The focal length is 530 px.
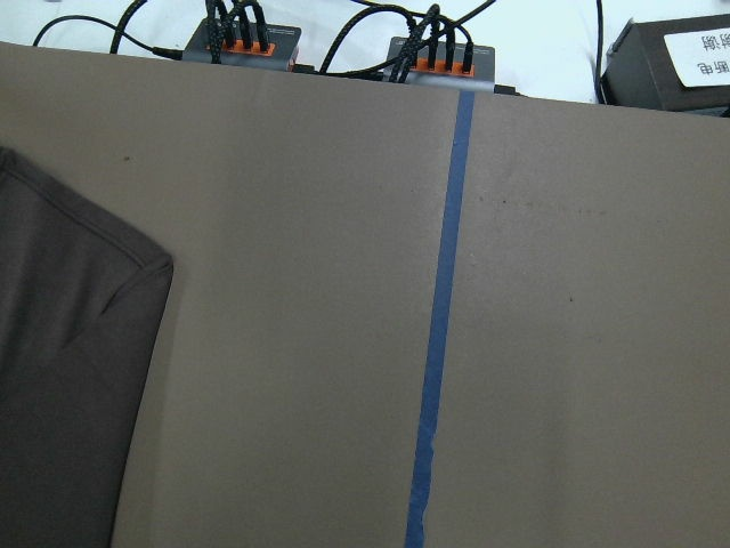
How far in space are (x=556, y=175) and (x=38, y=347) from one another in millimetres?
336

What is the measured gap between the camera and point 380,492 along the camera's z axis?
28.6cm

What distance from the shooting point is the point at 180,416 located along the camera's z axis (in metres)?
0.300

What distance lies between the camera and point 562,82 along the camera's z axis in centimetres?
47.6

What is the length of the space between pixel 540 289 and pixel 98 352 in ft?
0.868

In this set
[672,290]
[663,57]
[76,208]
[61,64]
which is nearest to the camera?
[672,290]

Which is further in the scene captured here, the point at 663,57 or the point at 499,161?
the point at 663,57

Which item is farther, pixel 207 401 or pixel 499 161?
pixel 499 161

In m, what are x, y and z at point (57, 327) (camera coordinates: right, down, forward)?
(-0.185, 0.033, 0.315)

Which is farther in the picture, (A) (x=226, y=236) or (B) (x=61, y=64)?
(B) (x=61, y=64)

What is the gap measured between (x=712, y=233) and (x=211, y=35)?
377 millimetres

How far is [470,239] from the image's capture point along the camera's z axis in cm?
32.9

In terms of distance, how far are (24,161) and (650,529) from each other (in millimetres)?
436

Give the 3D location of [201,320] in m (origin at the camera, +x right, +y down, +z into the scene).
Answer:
(-0.099, 0.029, 0.317)

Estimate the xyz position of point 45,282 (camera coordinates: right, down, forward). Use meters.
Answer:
(-0.198, 0.006, 0.324)

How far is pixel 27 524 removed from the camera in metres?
0.284

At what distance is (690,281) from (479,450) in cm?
16.5

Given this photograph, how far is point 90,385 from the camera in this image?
11.97 inches

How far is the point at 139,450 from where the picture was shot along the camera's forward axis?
0.296 meters

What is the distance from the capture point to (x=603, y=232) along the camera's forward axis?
32.9 cm

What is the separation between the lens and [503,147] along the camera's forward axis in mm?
347

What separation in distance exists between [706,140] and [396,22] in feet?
0.929

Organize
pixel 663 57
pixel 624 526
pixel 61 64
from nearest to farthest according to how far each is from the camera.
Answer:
pixel 624 526
pixel 61 64
pixel 663 57
